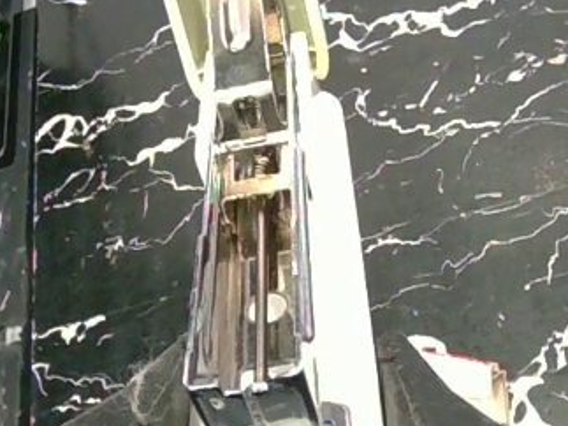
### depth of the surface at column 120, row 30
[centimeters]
50.2 centimeters.

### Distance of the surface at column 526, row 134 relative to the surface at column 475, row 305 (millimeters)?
90 millimeters.

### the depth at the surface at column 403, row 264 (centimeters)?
35.9 centimeters.

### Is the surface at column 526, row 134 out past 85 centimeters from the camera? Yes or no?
No.

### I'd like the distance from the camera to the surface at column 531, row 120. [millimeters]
368 millimeters.

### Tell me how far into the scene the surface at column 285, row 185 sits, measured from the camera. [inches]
5.0 inches.

